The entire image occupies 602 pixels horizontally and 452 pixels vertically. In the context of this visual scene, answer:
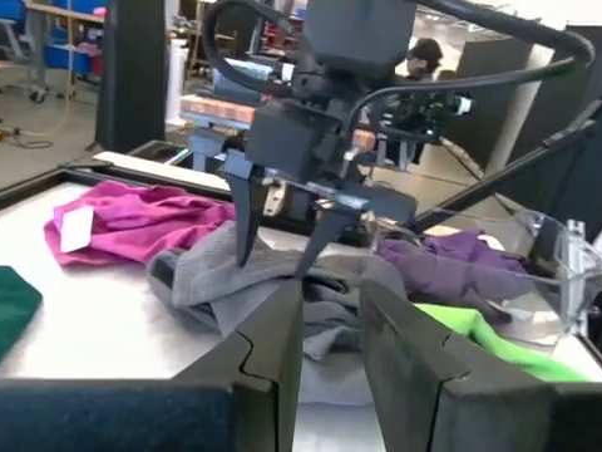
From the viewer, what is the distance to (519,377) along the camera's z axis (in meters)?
0.059

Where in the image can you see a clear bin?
[557,271]

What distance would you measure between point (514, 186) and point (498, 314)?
22.1 cm

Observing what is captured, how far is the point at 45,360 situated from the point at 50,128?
4.139 meters

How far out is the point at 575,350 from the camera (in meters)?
0.460

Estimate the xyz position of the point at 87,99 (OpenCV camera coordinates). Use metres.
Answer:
(-2.618, -1.543, 4.933)

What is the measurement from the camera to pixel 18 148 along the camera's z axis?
312.3cm

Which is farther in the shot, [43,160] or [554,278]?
[43,160]

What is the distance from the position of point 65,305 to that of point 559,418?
1.359 ft

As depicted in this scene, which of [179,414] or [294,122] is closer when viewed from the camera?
[179,414]

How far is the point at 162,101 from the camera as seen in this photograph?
344.3cm

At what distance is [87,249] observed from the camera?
1.449 ft

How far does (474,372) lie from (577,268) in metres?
0.575

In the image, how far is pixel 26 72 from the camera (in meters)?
4.302

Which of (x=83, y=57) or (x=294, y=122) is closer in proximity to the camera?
(x=294, y=122)

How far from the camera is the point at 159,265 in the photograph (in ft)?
1.275

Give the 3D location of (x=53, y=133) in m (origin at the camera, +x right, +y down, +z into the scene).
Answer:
(-2.229, -0.830, 3.618)

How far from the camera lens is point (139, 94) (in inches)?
129.59
